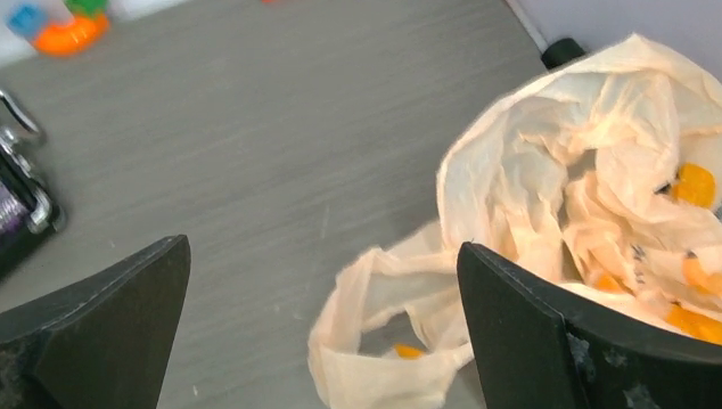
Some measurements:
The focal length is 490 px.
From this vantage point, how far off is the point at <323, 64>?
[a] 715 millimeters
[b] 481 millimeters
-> [b] 481 millimeters
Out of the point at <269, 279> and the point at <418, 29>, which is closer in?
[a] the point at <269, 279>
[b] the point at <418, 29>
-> [a] the point at <269, 279>
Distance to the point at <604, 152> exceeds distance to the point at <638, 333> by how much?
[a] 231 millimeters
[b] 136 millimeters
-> [a] 231 millimeters
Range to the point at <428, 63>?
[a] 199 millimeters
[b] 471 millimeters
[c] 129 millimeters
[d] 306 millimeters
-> [b] 471 millimeters
